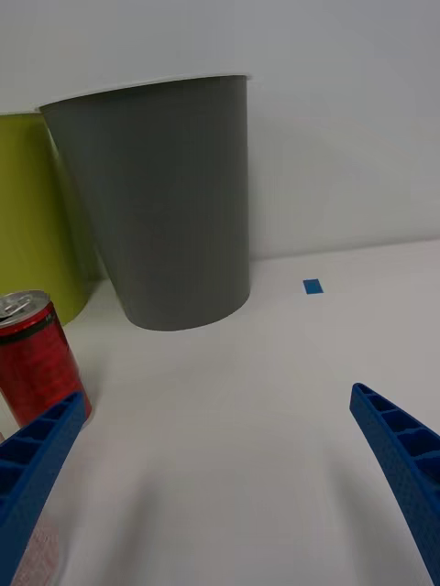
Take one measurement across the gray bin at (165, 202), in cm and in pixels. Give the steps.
Real size ≈ 22.6 cm
Edge pixels: (142, 85), (177, 330)
Size in pixels = √((177 − 142)² + (330 − 85)²) = 247 px
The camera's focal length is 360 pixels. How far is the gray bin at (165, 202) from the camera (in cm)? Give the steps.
Distance = focal length × real size / size in pixels = 360 × 22.6 / 247 = 32.9 cm
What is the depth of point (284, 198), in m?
0.49
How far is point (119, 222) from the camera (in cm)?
32.7
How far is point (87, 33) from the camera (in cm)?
39.2
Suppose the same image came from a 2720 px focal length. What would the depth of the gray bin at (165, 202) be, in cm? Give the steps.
Distance = focal length × real size / size in pixels = 2720 × 22.6 / 247 = 248.9 cm
